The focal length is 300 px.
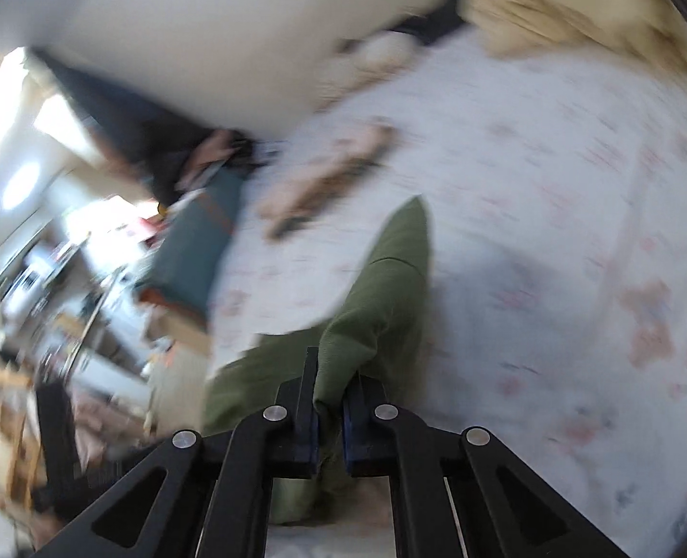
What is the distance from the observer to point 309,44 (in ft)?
4.00

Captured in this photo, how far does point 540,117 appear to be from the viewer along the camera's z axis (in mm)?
314

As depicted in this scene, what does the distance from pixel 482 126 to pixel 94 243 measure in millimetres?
3548

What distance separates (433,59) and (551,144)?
2.336 ft

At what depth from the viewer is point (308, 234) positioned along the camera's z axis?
0.60 meters

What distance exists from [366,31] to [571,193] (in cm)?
160.4

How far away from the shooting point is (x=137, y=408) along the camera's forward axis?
1900 millimetres

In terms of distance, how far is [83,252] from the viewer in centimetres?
235.7

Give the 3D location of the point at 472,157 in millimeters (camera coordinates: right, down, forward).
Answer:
(191, -178, 381)

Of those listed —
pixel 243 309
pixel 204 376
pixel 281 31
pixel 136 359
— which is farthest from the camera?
pixel 136 359

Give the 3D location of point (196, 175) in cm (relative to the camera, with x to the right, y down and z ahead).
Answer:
(-61.4, -43.9, 108.5)

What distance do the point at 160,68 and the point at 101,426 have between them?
1.90 metres

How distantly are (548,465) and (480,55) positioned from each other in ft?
2.79

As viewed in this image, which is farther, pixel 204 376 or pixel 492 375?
pixel 204 376

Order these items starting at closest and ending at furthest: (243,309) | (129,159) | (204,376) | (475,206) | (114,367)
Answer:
(475,206) < (243,309) < (129,159) < (204,376) < (114,367)

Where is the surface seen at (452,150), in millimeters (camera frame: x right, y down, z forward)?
(176, -205, 423)

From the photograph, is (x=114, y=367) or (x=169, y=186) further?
(x=114, y=367)

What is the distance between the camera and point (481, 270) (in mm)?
288

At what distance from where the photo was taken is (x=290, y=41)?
119.0 centimetres

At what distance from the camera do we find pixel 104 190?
87.91 inches

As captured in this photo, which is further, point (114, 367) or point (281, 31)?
point (114, 367)

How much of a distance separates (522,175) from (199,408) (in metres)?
1.85

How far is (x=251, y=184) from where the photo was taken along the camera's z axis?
1247mm
